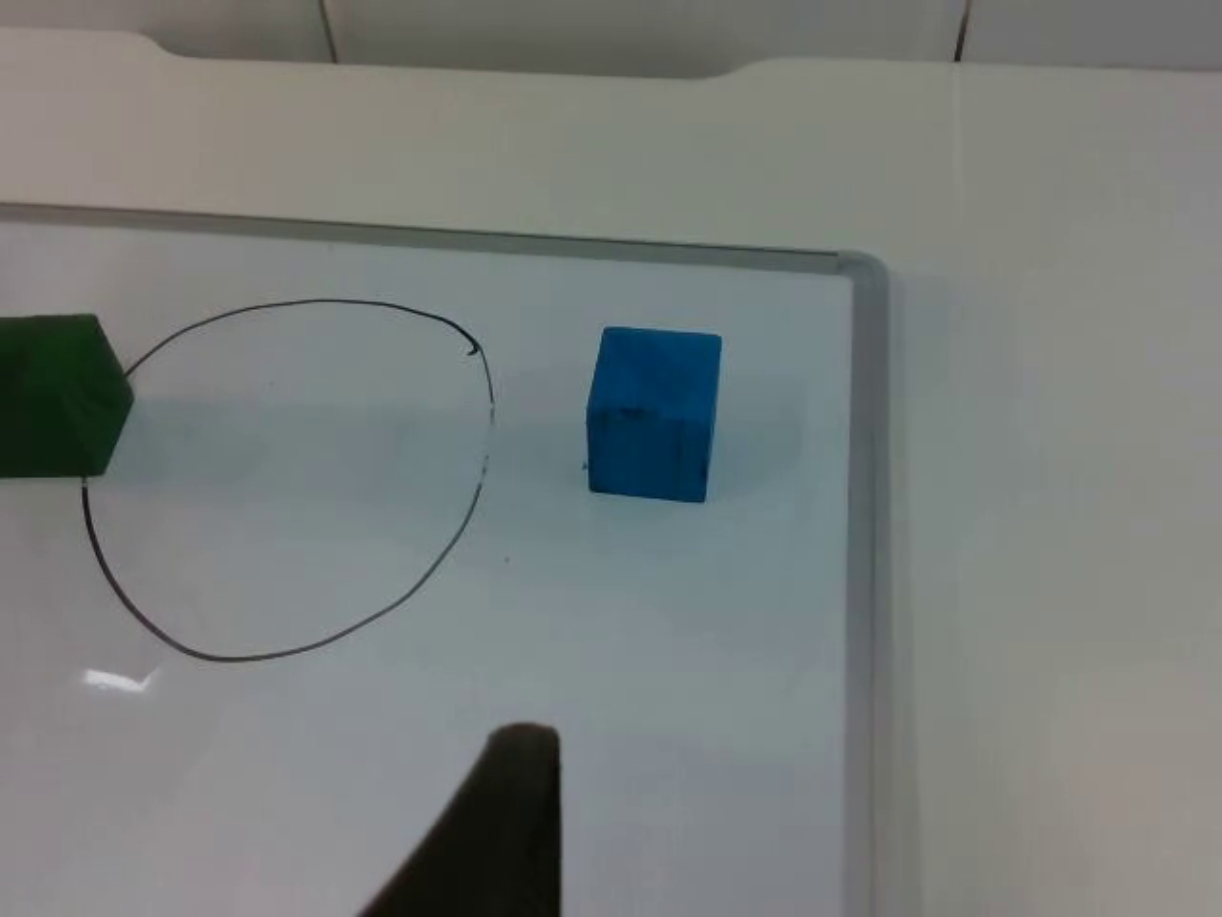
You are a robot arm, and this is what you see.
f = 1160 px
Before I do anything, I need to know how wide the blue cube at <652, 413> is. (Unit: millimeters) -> roughly 49 mm
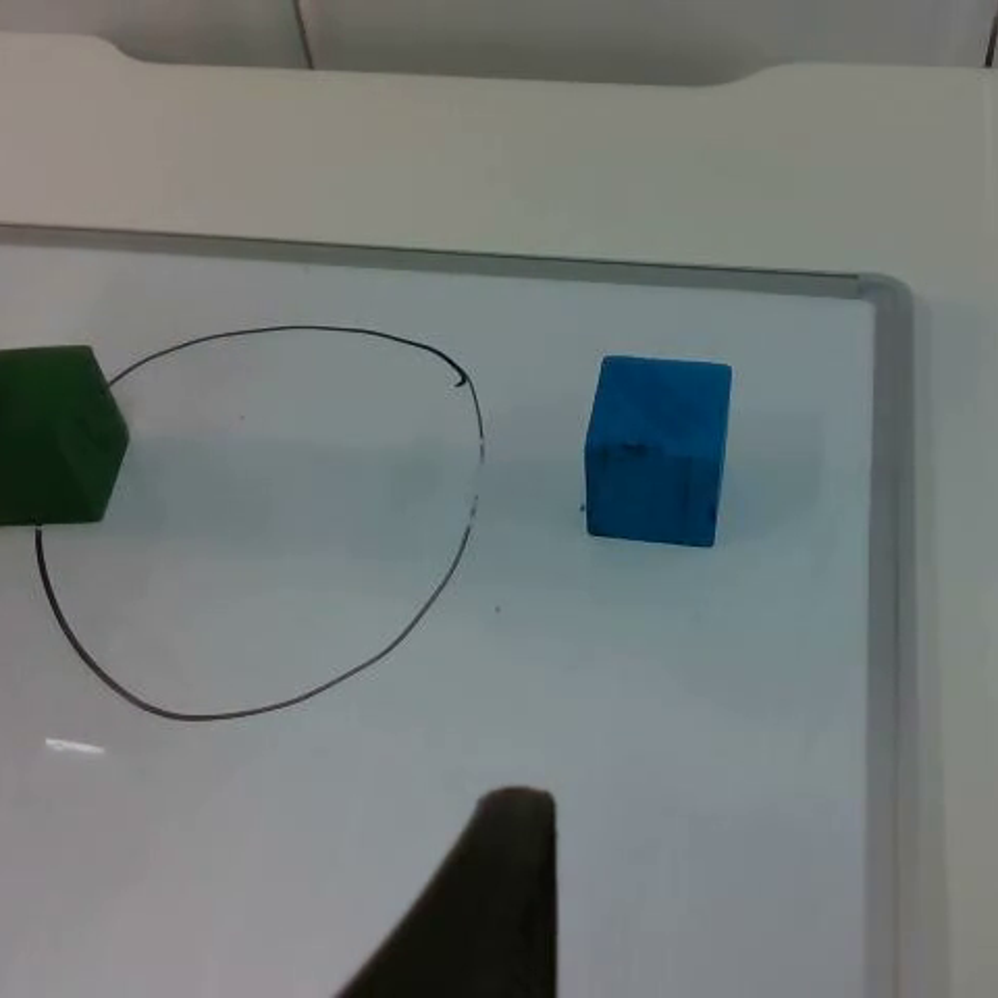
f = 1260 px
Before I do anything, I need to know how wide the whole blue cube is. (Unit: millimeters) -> roughly 49 mm
